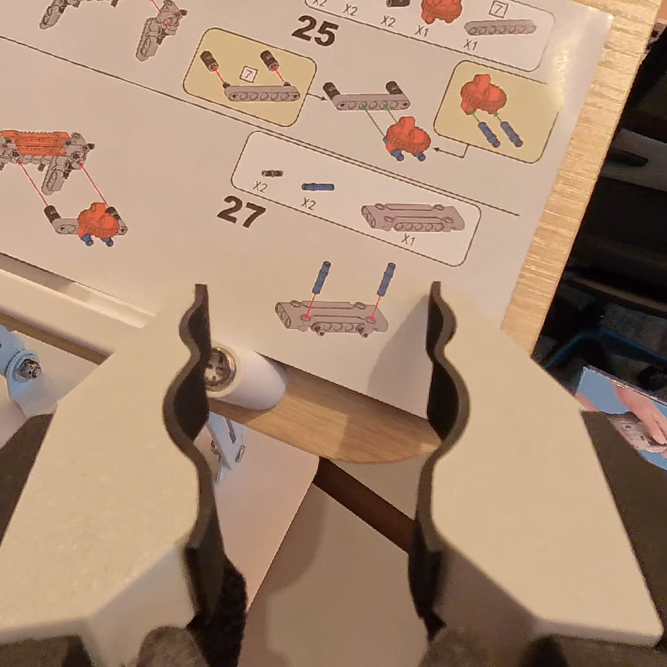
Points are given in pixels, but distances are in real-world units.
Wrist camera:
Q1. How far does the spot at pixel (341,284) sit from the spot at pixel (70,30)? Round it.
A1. 5 inches.

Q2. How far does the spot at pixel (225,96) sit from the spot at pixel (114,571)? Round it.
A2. 5 inches.

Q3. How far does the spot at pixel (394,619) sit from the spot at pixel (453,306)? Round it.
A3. 9 inches.

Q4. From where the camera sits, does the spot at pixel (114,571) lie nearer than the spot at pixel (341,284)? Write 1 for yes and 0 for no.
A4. 1

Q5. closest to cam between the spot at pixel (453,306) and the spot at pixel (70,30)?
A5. The spot at pixel (453,306).

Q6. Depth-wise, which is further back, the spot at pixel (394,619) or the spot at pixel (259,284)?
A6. The spot at pixel (394,619).

